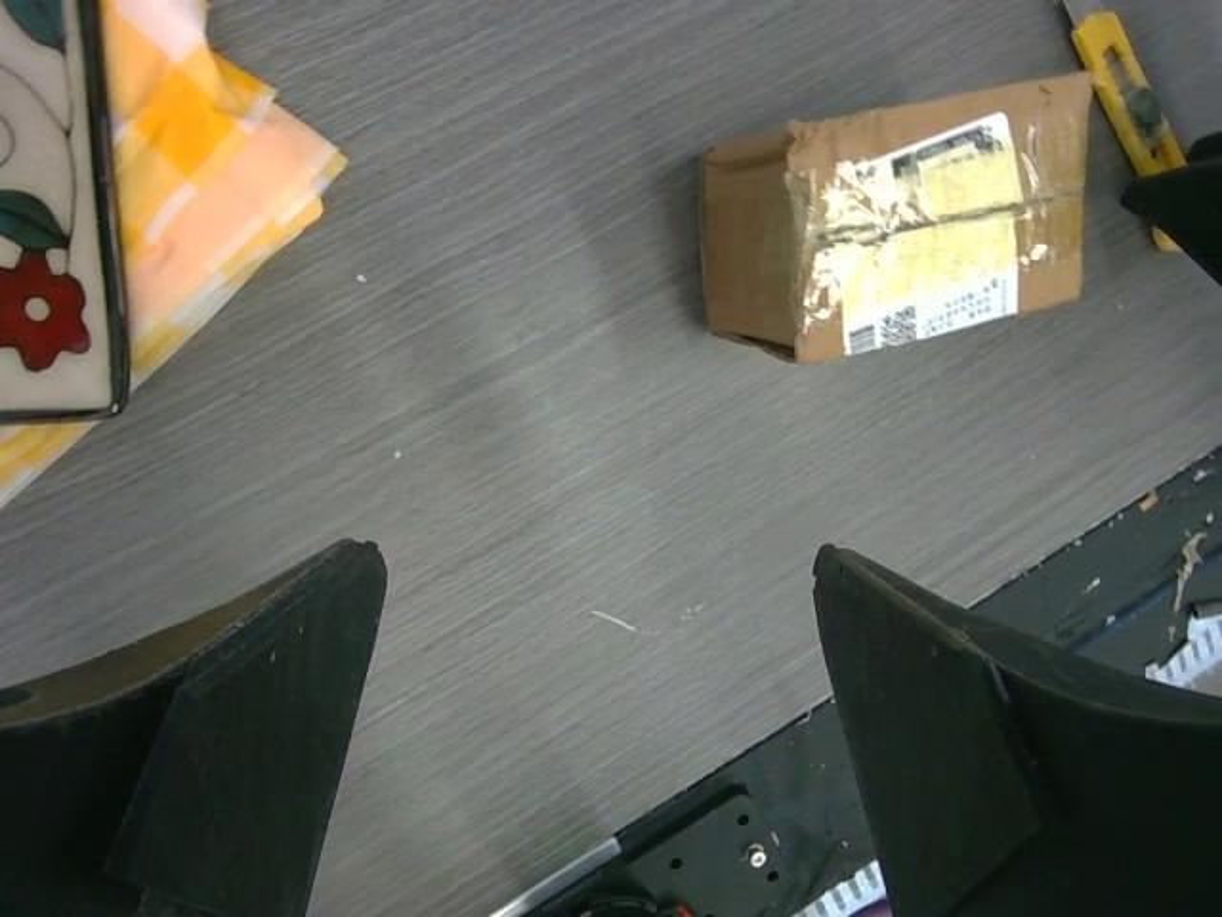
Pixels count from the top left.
What depth would a depth sensor at the camera report for the express box?
=> 25.0 centimeters
In three-dimensional space, how far apart are the orange-and-yellow checked cloth at [182, 161] and the express box at [892, 234]?
=> 24.4 centimeters
Figure out the length of the express box.
=> 14.3 centimeters
Compared to 10 centimeters, is the express box wider?
=> no
